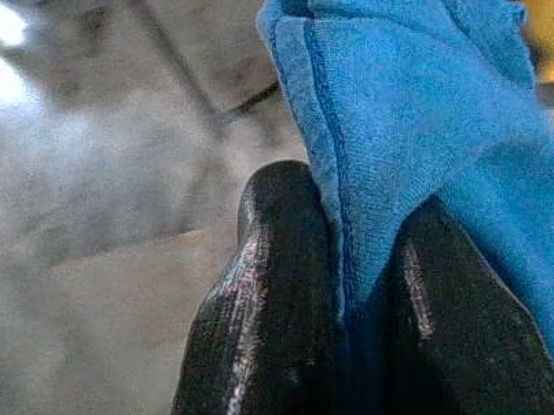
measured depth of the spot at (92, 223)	110.9 cm
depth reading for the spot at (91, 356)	94.5 cm
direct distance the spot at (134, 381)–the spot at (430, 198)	90.0 cm
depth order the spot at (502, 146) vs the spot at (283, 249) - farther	The spot at (502, 146)
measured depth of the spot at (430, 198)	8.1 cm
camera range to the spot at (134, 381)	90.3 cm
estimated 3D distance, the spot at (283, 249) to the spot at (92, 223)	110.5 cm
